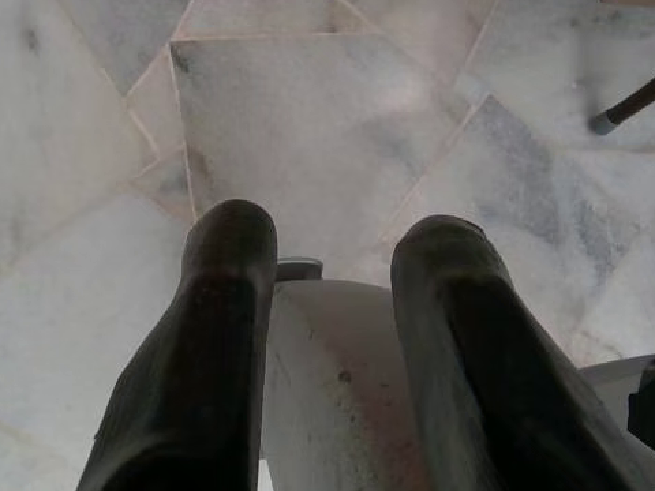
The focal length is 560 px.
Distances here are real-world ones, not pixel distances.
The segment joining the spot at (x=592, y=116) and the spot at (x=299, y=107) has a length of 15.0 inches.
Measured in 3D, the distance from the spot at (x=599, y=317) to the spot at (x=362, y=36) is 18.2 inches.
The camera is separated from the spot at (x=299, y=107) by 25.3 inches.
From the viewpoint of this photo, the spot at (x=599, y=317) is 28.8 inches away.
